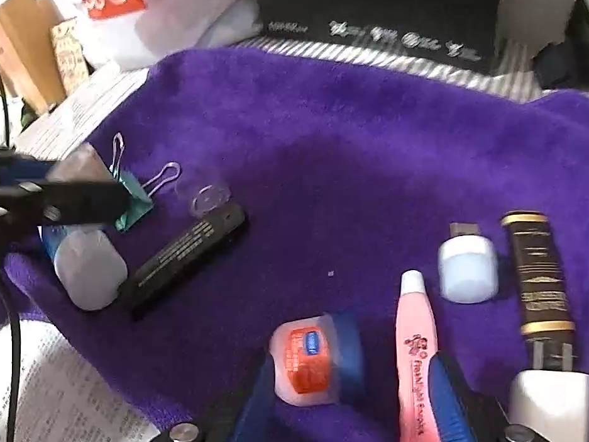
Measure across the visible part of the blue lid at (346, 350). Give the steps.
Physical span ≈ 3.5 cm
Opposite edges: (341, 313), (354, 402)
Span in pixels = √((354 - 341)² + (402 - 313)²) = 90 px
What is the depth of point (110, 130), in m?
0.222
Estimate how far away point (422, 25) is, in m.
0.249
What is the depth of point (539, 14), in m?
0.267
